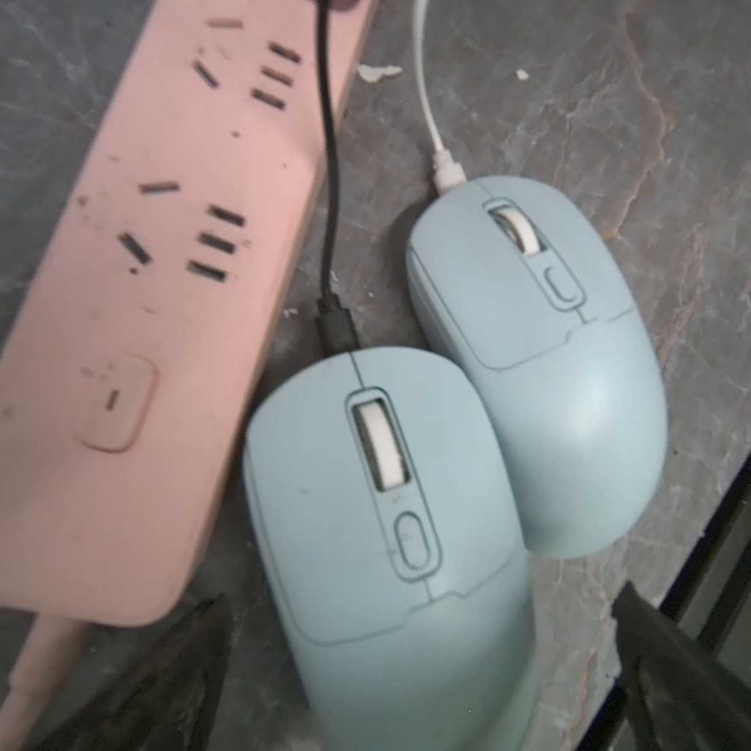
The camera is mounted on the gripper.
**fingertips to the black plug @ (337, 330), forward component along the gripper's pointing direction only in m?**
0.042 metres

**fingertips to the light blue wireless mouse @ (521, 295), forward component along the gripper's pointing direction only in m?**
0.044 metres

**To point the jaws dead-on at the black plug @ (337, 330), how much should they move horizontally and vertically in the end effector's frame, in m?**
0.022 metres left, 0.048 metres up

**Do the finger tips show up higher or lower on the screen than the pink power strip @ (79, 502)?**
Lower

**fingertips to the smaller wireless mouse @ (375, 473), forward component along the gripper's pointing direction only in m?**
0.009 metres

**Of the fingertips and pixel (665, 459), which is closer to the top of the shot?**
Pixel (665, 459)

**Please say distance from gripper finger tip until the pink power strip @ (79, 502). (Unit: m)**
0.073 metres

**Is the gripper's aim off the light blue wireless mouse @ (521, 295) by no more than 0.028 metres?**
Nope

